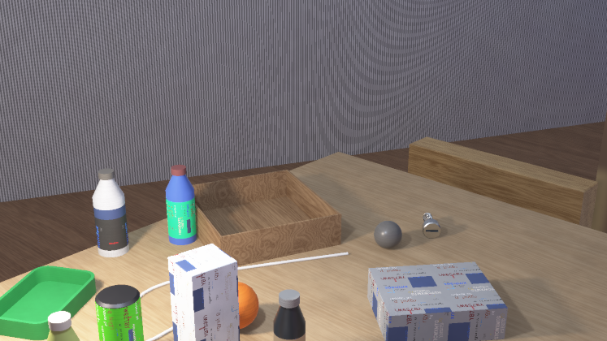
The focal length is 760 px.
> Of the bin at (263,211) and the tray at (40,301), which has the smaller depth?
tray
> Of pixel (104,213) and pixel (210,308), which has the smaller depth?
pixel (210,308)
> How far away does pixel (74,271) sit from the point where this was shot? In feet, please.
4.6
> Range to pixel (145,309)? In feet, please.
4.4
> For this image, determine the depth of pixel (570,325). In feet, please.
4.2
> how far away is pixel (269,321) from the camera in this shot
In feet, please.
4.3
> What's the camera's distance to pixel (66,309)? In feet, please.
4.2
